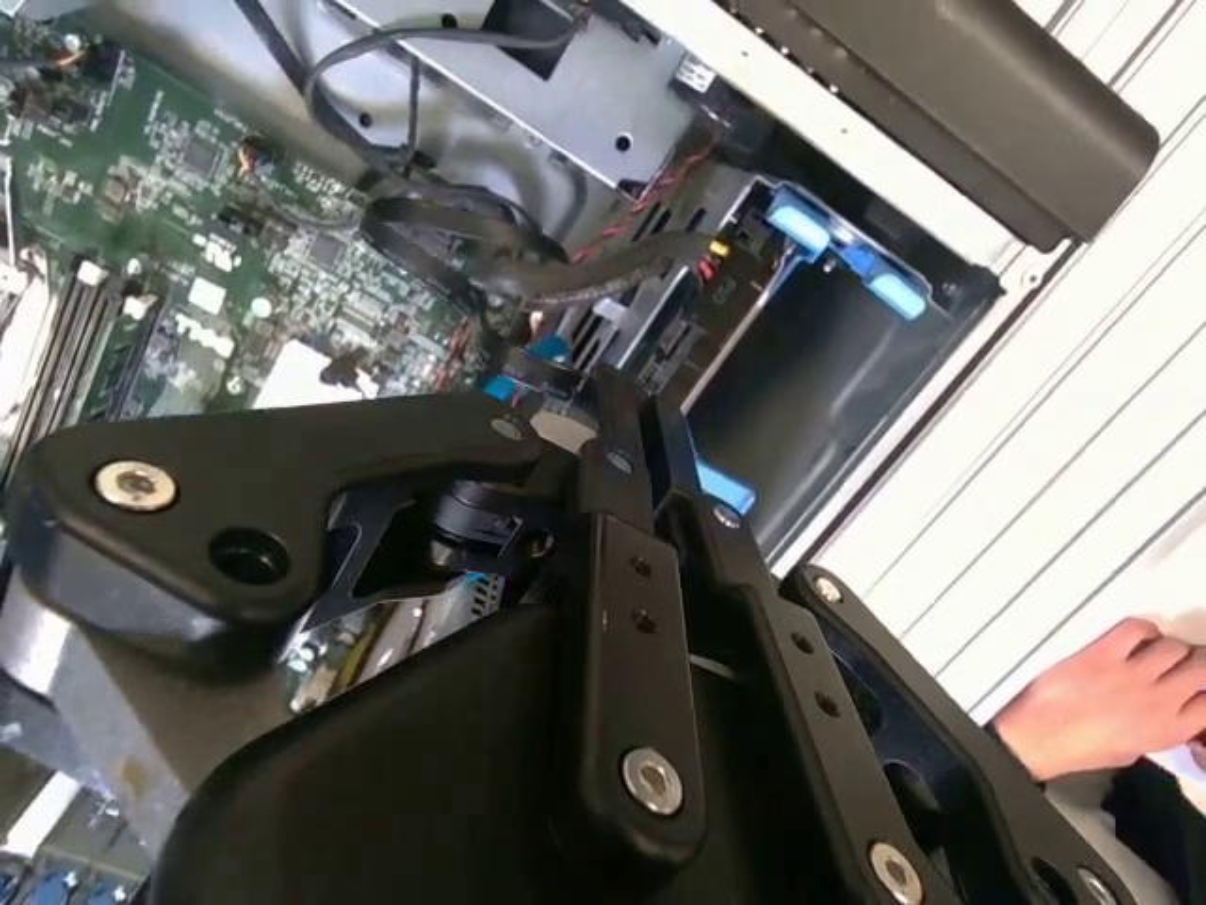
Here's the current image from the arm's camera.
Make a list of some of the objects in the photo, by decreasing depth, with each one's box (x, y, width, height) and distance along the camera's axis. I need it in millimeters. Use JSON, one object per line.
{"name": "black cable", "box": [241, 162, 123, 70], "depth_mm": 313}
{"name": "green circuit board", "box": [0, 17, 471, 403], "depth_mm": 308}
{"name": "black cable", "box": [302, 23, 278, 83], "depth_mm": 216}

